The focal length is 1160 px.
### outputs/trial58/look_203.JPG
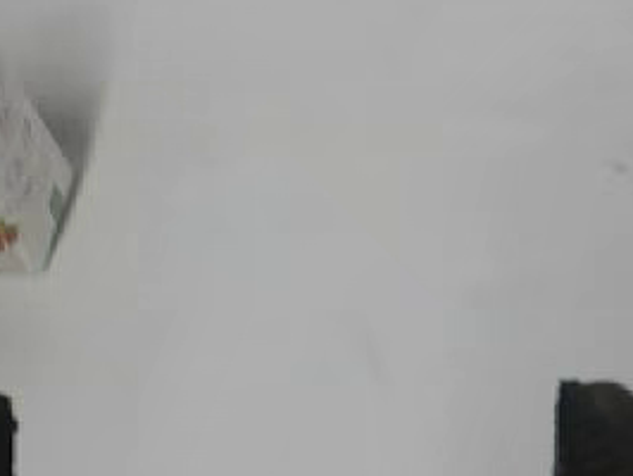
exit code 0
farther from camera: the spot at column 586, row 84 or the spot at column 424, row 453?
The spot at column 586, row 84.
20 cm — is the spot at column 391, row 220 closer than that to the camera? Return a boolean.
False
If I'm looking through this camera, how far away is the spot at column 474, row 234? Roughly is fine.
43 cm.
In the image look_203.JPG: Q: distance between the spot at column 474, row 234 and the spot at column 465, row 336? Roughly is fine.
4 cm.
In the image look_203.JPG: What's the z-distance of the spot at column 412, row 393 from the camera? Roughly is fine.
40 cm.
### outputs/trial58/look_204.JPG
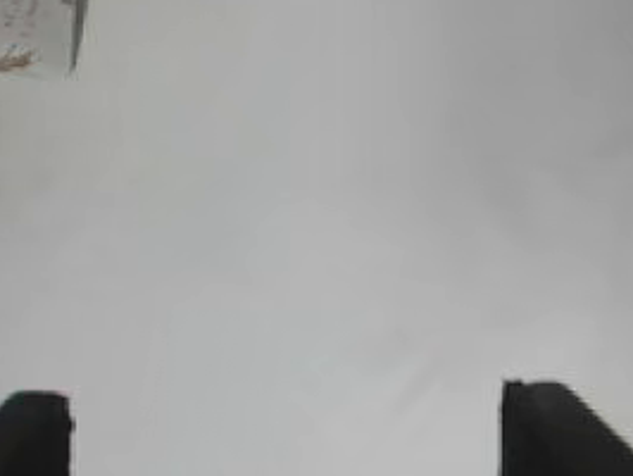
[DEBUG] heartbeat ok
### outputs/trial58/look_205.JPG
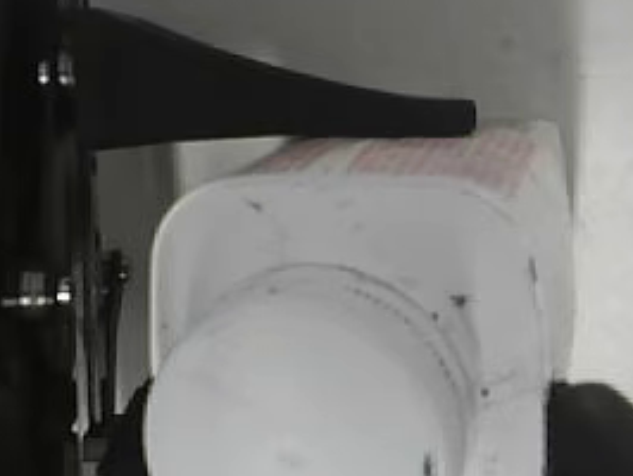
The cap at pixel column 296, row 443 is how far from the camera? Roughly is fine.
14 cm.
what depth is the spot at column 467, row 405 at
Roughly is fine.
14 cm.
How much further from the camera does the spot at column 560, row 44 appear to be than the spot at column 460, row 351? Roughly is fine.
9 cm.
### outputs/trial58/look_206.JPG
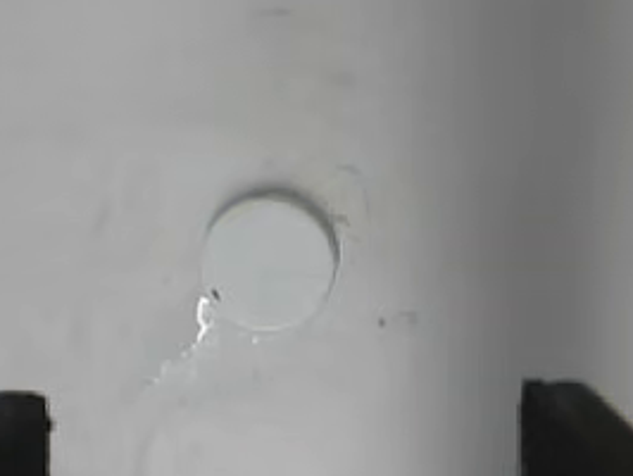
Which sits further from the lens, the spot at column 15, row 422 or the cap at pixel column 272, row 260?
The cap at pixel column 272, row 260.
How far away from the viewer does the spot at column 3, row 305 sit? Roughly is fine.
34 cm.
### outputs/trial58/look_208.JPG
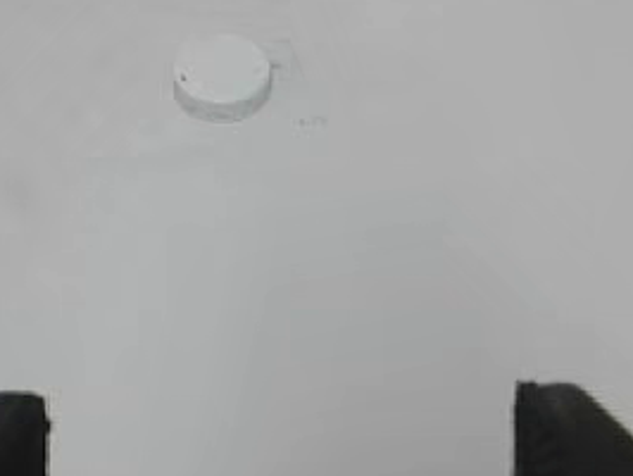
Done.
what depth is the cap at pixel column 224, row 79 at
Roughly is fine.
46 cm.
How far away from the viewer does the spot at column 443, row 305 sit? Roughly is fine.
41 cm.
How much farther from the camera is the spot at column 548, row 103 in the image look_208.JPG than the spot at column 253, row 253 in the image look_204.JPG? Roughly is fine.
13 cm.
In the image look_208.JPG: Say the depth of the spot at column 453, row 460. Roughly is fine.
37 cm.
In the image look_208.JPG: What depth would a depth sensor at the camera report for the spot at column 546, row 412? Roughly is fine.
11 cm.
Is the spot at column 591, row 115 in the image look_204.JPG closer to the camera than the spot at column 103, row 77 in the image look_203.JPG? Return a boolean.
True
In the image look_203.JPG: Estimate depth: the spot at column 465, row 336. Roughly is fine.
41 cm.
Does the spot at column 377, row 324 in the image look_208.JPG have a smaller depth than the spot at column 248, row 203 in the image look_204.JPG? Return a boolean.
False
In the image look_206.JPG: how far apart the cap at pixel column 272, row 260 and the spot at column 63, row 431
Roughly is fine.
8 cm.
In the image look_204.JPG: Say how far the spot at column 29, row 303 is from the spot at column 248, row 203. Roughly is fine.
8 cm.
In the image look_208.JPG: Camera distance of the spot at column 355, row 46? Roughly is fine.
48 cm.
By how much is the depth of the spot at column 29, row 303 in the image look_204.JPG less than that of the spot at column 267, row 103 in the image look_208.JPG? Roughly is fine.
10 cm.
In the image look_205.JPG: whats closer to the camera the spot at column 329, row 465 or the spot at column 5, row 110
The spot at column 329, row 465.
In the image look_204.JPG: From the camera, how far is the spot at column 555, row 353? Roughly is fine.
32 cm.
